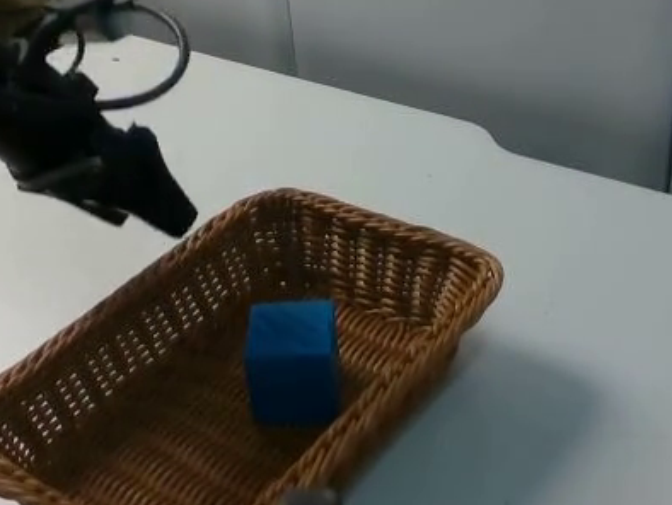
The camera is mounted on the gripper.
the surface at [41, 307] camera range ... 0.73 meters
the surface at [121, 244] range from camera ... 0.80 meters
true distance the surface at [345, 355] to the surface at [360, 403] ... 0.12 meters
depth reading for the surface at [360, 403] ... 0.54 meters
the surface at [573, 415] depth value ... 0.61 meters
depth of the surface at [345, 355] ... 0.66 meters
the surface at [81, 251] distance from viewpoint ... 0.79 meters
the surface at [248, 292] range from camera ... 0.71 meters
